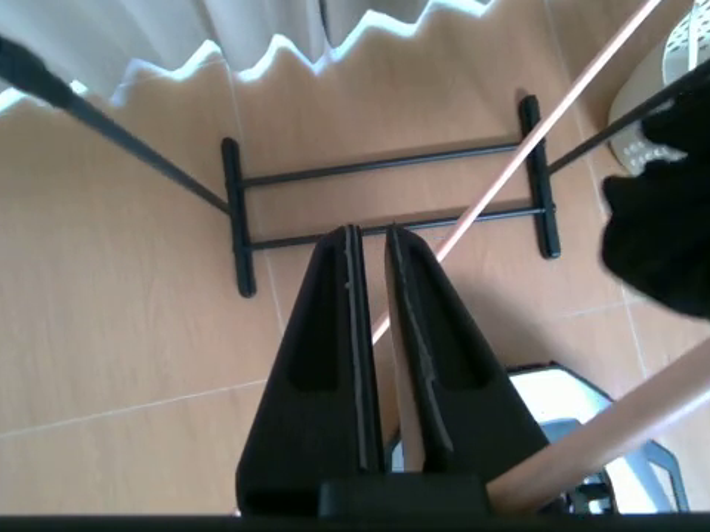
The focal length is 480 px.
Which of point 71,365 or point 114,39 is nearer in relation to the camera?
point 114,39

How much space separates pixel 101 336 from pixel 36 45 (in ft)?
2.228

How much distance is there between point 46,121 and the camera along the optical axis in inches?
49.14

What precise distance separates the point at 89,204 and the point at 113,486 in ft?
2.366

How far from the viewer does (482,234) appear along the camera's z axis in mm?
1208

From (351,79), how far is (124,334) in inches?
34.37

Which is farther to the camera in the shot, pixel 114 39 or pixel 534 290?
pixel 534 290

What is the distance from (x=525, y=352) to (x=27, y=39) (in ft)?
4.192

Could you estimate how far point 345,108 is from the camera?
123.6cm

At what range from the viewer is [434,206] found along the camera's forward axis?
121.4 centimetres

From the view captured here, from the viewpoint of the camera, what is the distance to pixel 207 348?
1198 millimetres

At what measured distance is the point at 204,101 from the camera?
1242 mm

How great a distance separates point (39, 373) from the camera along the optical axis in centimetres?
119.4

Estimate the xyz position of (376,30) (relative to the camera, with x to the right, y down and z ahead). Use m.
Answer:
(0.054, -0.612, 1.251)

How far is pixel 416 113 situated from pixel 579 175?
1.414 feet

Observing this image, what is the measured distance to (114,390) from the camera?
1191mm

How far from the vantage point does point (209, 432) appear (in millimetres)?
1182

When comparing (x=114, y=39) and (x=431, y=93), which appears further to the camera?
(x=431, y=93)

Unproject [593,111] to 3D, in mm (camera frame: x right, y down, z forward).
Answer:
(595, -387, 1226)

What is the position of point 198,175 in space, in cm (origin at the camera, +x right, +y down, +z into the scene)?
(-40.2, -23.5, 122.7)

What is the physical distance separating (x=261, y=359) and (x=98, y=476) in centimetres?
50.4
